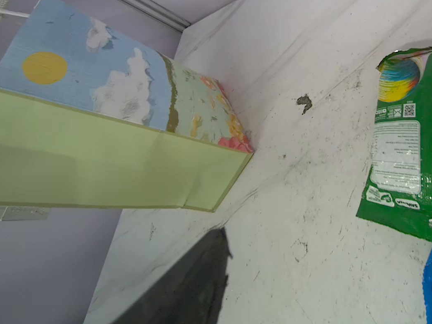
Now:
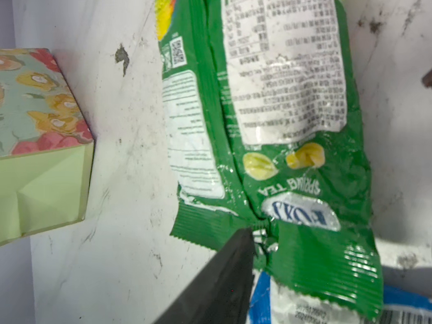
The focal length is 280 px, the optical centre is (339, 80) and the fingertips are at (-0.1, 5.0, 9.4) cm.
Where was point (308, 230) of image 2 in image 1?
out of view
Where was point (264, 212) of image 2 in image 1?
out of view
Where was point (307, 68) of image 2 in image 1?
out of view
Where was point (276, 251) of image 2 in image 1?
out of view
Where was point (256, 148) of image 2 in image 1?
out of view
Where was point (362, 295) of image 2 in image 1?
out of view
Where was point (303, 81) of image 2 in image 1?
out of view
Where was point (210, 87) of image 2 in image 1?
[430, 131]
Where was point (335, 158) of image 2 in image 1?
out of view
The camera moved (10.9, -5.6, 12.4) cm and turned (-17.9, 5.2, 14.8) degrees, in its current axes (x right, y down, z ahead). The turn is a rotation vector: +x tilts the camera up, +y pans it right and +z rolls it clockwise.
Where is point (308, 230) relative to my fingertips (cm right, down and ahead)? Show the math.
Match in image 1: out of view, so can't triangulate
Estimated depth ~ 11.0 cm
Right of the camera ~ -1.2 cm
Down from the camera ~ 5.5 cm
Offset = (right, down, depth) - fingertips = (-1.2, 5.5, 11.0) - (-0.1, 5.0, 9.4) = (-1.1, 0.5, 1.6) cm
If I closed now, would that point be between the fingertips? maybe
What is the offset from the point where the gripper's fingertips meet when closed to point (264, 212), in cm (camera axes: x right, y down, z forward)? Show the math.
Match in image 1: out of view, so can't triangulate
Estimated depth ~ 12.3 cm
Right of the camera ~ -3.3 cm
Down from the camera ~ 5.4 cm
Offset = (right, down, depth) - fingertips = (-3.3, 5.4, 12.3) - (-0.1, 5.0, 9.4) = (-3.2, 0.4, 2.9) cm
If I closed now, would that point be between the fingertips? no
